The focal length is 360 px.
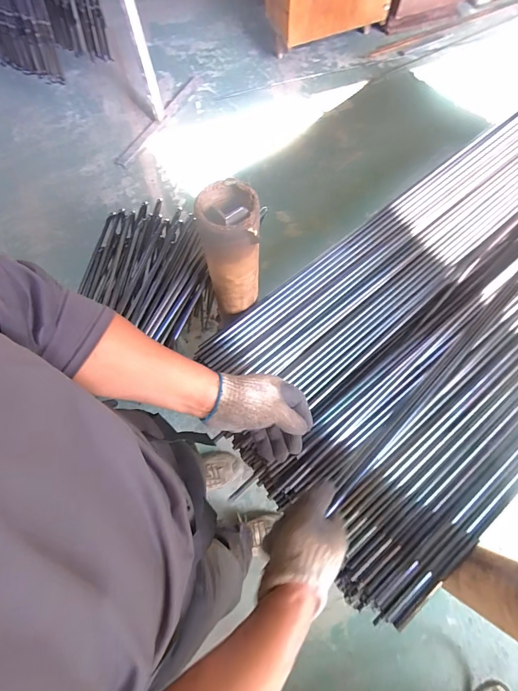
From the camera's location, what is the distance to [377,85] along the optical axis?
190.5cm

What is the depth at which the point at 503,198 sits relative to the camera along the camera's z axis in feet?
2.618

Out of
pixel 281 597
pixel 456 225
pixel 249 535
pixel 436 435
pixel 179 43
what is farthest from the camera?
pixel 179 43

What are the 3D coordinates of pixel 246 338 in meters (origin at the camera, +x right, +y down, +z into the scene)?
(-0.026, -0.019, 0.689)

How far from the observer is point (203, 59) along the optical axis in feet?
6.664

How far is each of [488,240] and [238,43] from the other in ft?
7.014

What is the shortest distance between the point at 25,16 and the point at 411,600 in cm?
245.6

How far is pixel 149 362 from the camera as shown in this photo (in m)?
0.420

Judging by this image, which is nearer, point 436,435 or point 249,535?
point 436,435

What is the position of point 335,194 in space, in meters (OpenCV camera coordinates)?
(0.387, -0.789, 1.780)

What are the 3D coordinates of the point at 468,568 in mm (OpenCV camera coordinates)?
(291, 306, 549)

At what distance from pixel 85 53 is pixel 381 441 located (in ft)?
8.176

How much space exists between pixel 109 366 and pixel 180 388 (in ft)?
0.277

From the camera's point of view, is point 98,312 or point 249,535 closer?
point 98,312

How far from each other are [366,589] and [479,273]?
2.026 ft

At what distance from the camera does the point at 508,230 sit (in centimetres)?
78.7

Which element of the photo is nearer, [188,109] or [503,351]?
[503,351]

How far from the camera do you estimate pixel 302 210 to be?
180.8cm

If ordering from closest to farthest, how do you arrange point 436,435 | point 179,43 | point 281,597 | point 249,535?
point 281,597, point 436,435, point 249,535, point 179,43

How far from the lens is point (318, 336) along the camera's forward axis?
70.2cm

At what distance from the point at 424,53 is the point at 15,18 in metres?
2.204

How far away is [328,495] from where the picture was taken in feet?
1.607

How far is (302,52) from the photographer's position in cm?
195.3
